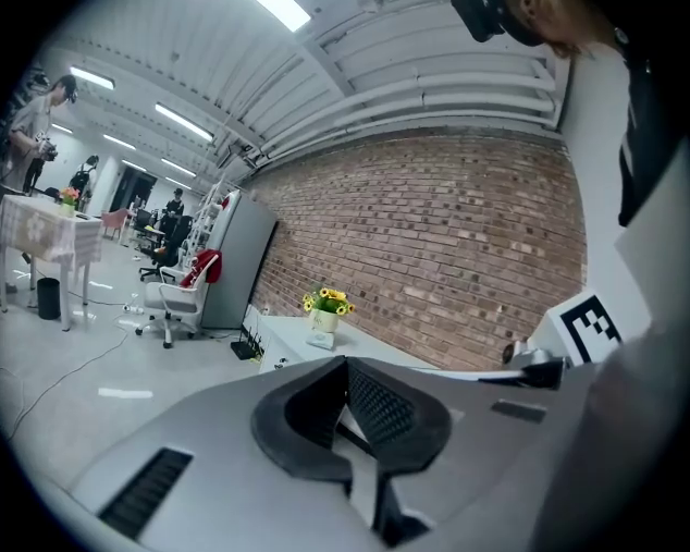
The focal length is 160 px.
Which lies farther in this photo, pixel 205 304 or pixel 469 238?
pixel 205 304

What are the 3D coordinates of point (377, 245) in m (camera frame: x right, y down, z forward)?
(0.225, -0.214, 1.131)

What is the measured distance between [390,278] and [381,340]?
0.396 m

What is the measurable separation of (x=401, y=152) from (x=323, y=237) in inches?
39.91

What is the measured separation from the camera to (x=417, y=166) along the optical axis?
1080mm

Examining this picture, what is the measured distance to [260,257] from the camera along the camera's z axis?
70.88 inches

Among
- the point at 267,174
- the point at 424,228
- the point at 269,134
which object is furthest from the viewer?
the point at 267,174

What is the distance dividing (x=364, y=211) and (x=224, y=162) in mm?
3805

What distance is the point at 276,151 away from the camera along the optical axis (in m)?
2.037

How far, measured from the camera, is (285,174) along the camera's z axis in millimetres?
2178

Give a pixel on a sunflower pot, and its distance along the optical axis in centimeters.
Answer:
(325, 315), 64.2 centimeters

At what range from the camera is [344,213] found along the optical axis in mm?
1361

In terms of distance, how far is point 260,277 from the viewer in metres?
1.860

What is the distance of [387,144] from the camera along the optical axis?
1283 millimetres

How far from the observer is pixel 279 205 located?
6.630 feet

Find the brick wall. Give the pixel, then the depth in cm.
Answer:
(431, 238), 94.0 cm

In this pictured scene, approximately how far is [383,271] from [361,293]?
209mm

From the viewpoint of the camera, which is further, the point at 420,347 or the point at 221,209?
the point at 221,209

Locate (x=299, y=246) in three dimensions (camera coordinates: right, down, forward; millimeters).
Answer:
(-446, -291, 1577)
